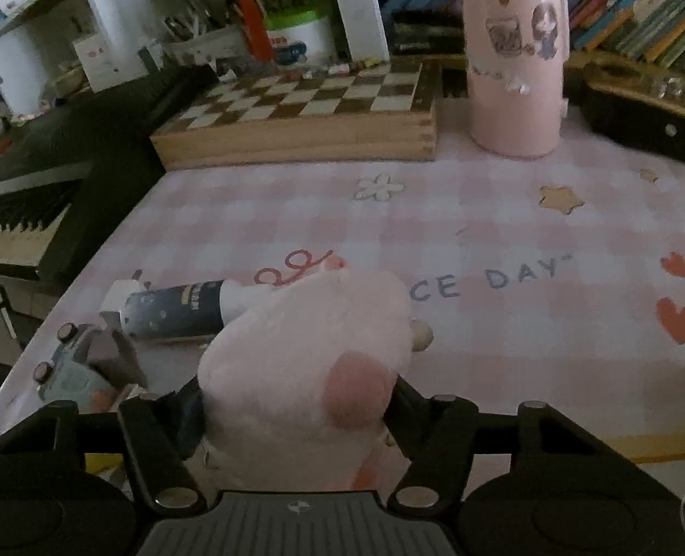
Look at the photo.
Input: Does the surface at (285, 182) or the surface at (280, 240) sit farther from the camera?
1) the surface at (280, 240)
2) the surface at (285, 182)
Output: 2
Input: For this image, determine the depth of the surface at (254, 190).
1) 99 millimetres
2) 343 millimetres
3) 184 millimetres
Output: 2
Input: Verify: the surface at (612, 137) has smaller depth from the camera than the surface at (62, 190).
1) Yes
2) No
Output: 1
